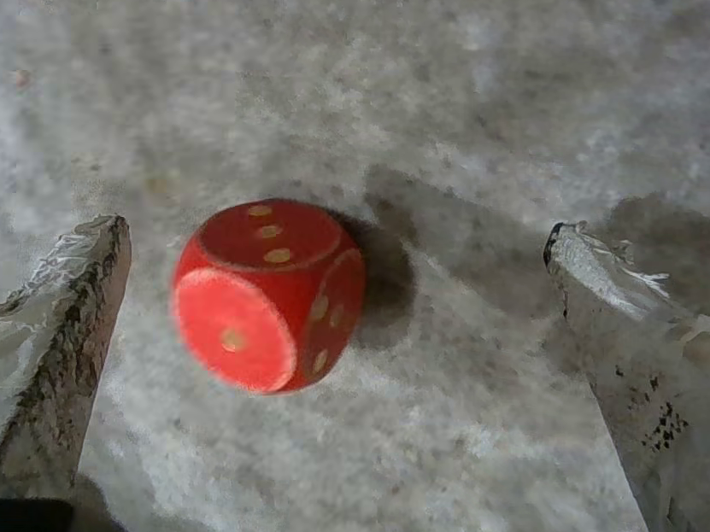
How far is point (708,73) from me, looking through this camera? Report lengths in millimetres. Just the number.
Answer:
135
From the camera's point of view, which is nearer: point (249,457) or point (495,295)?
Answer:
point (495,295)
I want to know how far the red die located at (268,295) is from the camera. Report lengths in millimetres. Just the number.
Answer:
156
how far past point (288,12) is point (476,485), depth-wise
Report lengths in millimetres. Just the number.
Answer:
65
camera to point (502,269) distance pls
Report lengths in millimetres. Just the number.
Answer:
178
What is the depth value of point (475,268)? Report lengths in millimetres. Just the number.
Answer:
182
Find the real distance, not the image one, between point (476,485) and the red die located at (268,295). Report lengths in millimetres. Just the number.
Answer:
131
